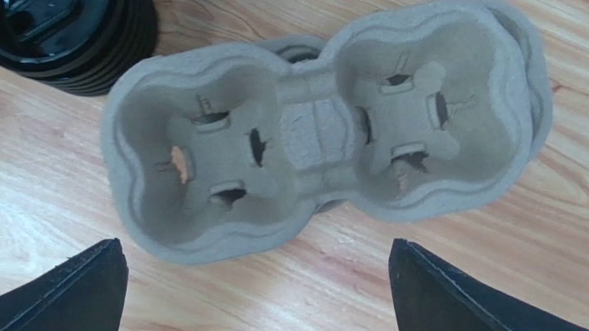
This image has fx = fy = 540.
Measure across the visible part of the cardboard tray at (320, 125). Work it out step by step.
Actual size ~ 25.6 cm
Edges: (107, 175), (549, 85)
Apparent size = sqrt((549 - 107)**2 + (175 - 85)**2) = 451 px
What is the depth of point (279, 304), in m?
0.38
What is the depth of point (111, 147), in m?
0.27
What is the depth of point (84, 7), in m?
0.30
